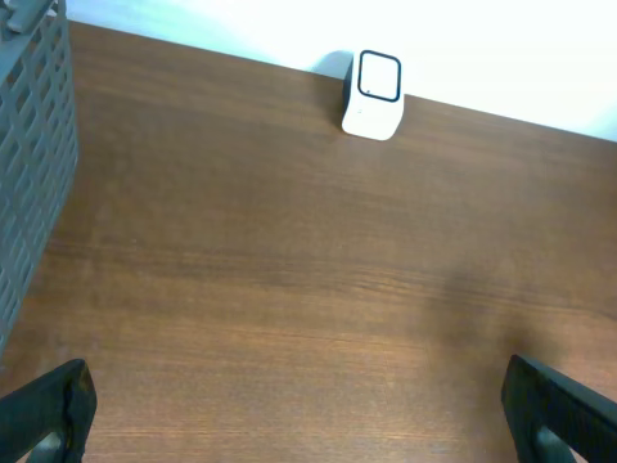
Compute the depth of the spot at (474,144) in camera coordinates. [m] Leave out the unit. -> 0.767
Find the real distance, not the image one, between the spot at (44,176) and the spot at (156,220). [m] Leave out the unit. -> 0.151
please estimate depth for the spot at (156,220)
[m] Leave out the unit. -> 0.518
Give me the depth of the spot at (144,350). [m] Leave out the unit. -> 0.438
